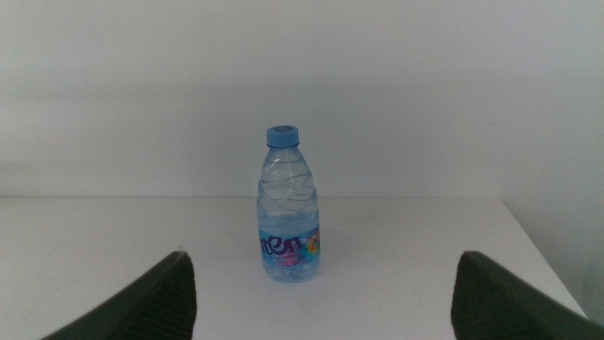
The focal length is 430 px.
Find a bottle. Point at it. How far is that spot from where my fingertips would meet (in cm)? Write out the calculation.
Where the fingertips would meet: pixel (322, 287), depth ~ 11.9 cm
Bottle: pixel (286, 202), depth ~ 42.5 cm
Forward = object depth - fingertip depth = 42.5 - 11.9 = 30.6 cm
Right of the fingertips ~ -1.7 cm
Down from the fingertips ~ -0.2 cm
Total distance = sqrt(forward**2 + right**2 + down**2) = sqrt(30.6**2 + (-1.7)**2 + (-0.2)**2) = 30.6 cm
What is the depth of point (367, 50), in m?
0.567
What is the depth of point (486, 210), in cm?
59.9
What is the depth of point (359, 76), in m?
0.581
